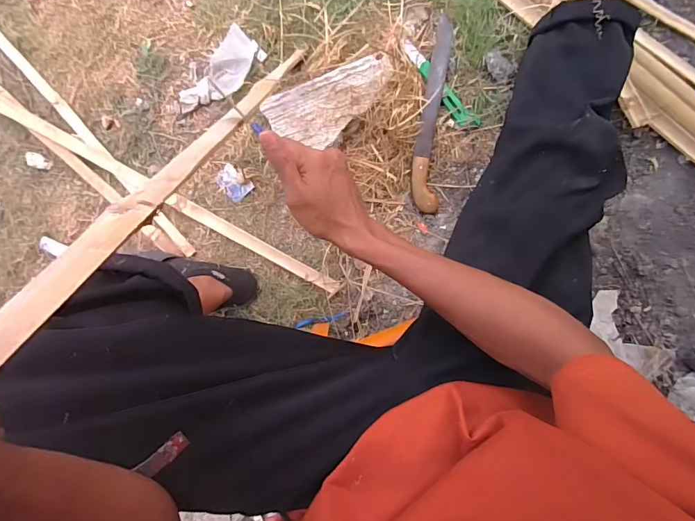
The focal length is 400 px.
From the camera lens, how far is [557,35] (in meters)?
0.56

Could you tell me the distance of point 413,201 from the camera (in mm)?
702

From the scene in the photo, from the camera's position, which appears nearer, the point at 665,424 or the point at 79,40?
the point at 665,424

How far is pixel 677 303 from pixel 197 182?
0.89m

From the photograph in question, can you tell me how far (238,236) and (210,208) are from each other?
0.07 meters

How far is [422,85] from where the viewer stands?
68.3 cm

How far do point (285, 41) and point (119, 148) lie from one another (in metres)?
0.36

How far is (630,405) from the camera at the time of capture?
0.25 meters

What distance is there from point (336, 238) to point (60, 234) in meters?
0.67

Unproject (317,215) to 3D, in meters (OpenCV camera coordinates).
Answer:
(-0.025, -0.041, 0.373)

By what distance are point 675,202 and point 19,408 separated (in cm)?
87.9

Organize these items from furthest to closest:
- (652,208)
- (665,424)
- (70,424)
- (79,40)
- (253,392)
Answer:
(79,40), (652,208), (253,392), (70,424), (665,424)

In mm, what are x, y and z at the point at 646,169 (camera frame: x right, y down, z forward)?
(524, -161, 650)

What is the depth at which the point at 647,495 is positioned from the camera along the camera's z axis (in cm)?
19.4

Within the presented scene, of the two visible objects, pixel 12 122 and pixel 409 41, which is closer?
pixel 409 41

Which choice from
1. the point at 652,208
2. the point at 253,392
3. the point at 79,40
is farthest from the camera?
the point at 79,40

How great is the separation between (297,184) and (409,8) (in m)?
0.52

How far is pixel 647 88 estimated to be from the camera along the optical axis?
2.061ft

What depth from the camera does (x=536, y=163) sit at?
492 millimetres

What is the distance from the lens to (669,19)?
24.69 inches

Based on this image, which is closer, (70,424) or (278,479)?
(70,424)

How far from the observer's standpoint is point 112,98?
780 millimetres

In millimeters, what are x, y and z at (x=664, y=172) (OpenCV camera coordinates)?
(552, -154, 642)
